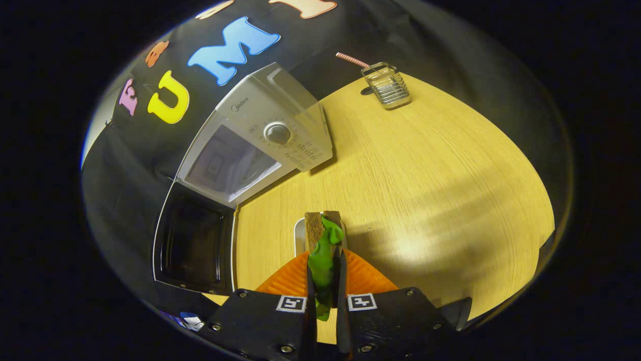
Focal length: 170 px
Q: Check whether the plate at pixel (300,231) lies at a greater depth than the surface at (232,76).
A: No.
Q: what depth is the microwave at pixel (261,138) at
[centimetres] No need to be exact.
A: That's 27 centimetres.
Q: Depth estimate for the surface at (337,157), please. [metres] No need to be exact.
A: Maybe 0.35 metres.
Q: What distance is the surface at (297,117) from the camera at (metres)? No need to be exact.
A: Close to 0.26 metres.
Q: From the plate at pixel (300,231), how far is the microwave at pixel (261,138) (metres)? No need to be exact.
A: Straight line: 0.19 metres.
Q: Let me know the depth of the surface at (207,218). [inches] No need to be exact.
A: Its depth is about 16 inches.
